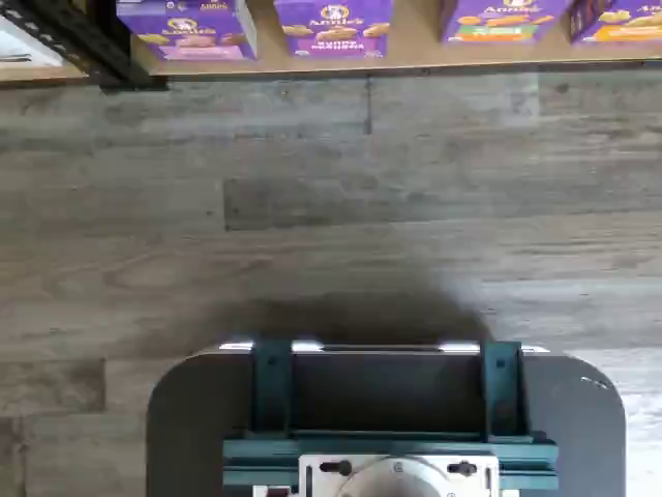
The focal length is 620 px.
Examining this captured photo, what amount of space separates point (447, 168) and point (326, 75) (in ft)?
0.79

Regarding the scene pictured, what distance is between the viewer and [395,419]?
664 millimetres

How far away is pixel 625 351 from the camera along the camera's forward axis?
0.97 metres

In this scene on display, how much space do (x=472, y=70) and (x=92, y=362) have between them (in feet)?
2.49

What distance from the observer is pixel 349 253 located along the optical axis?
3.246 ft

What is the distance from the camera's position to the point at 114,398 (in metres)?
1.00

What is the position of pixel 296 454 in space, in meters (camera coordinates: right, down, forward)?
(-0.042, 0.186, 0.599)

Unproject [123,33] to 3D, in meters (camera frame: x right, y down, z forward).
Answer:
(-0.311, -0.325, 0.904)

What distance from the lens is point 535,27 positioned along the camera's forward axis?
849mm

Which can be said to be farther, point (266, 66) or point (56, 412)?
point (56, 412)

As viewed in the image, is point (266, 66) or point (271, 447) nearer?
point (271, 447)

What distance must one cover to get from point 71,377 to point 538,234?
773 mm

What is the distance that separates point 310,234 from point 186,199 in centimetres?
20.7

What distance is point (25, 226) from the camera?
3.298 feet

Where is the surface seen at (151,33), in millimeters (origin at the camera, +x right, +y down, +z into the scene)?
(-237, -284, 790)

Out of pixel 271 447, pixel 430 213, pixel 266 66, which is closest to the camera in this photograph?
pixel 271 447

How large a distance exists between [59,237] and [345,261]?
1.509ft

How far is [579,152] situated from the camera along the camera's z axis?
38.72 inches

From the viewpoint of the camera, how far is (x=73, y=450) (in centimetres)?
99.8

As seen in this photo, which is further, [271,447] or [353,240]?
[353,240]

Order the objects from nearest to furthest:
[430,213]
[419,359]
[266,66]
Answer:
[419,359]
[266,66]
[430,213]

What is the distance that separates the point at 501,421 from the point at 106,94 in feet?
2.56

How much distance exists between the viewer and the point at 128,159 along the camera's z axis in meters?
1.00
